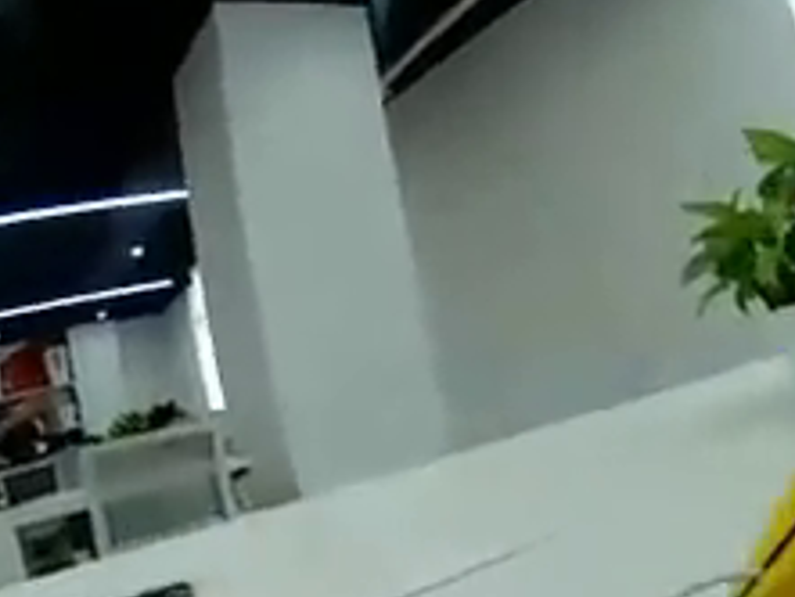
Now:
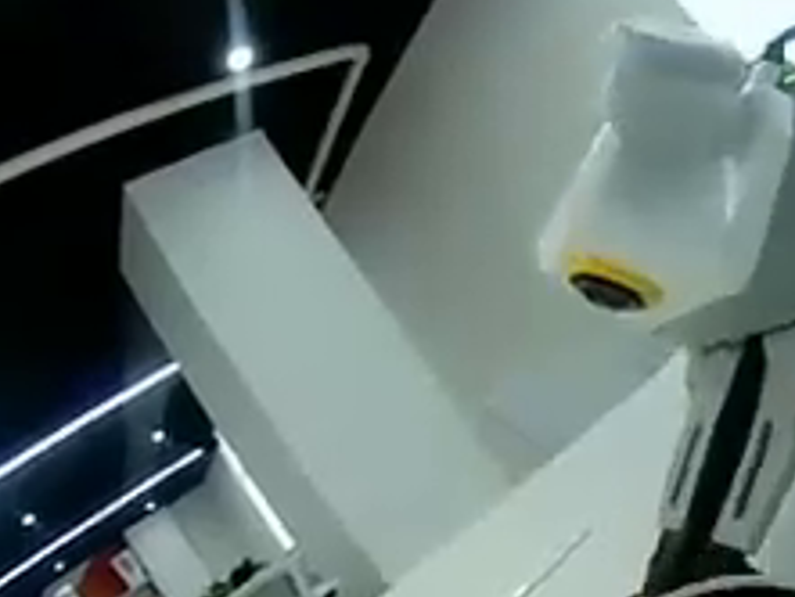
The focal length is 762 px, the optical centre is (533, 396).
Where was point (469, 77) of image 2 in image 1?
[580, 45]
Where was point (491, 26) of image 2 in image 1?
[622, 8]
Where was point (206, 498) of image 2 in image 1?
[157, 329]
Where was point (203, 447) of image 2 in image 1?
[175, 280]
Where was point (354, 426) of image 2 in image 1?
[330, 321]
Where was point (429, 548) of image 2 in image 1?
[362, 474]
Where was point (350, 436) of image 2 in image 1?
[322, 330]
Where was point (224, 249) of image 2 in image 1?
[282, 105]
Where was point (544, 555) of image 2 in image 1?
[511, 538]
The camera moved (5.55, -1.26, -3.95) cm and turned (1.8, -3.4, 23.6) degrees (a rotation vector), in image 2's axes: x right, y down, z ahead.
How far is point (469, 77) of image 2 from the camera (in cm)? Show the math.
In image 1: (580, 45)
Lens distortion: too large to triangulate
Estimated depth ≈ 310.8 cm
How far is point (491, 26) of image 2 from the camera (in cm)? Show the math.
In image 1: (622, 8)
Lens distortion: too large to triangulate
Estimated depth ≈ 289.4 cm
